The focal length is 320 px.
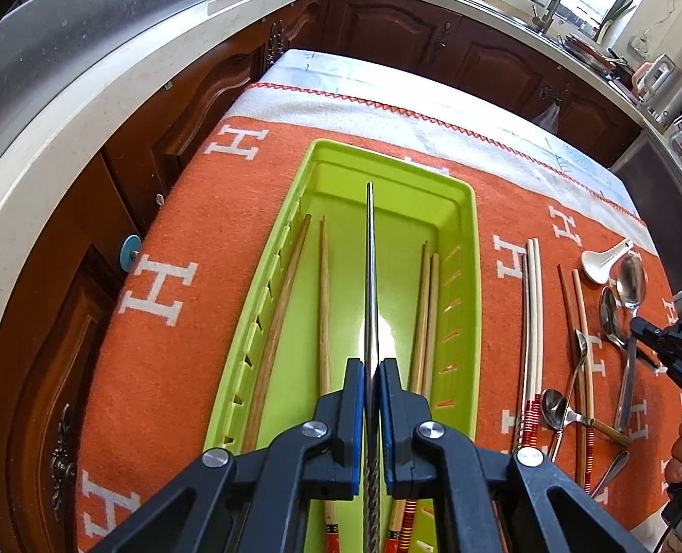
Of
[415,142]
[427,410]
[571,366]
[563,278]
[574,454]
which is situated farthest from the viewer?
[415,142]

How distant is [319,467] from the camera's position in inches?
2.72

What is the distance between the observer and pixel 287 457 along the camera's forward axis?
68 millimetres

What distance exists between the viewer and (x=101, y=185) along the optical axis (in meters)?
0.19

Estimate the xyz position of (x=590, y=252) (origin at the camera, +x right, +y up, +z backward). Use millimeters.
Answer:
(268, 29, -264)

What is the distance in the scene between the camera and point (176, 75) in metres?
0.23

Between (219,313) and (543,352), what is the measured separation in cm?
23.6

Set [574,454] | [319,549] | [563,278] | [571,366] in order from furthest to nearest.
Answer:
[563,278] > [571,366] > [574,454] > [319,549]

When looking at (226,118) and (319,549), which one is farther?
(226,118)

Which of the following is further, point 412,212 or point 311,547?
point 412,212

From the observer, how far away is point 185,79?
24.6 cm

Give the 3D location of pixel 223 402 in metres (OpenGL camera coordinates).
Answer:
(-0.049, -0.051, -0.116)

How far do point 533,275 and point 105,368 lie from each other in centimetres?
32.5

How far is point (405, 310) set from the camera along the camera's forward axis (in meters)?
0.20

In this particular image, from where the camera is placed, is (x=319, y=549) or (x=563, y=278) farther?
(x=563, y=278)

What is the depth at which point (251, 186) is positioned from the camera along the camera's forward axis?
0.23 meters

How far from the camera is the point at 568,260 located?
262 mm

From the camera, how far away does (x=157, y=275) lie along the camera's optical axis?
18.3 cm

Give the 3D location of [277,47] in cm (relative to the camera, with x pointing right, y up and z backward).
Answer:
(-12.3, 41.7, -45.7)

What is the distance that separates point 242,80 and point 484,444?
521mm

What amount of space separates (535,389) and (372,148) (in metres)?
0.25

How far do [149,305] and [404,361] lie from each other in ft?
0.54

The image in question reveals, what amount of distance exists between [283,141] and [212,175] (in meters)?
0.07
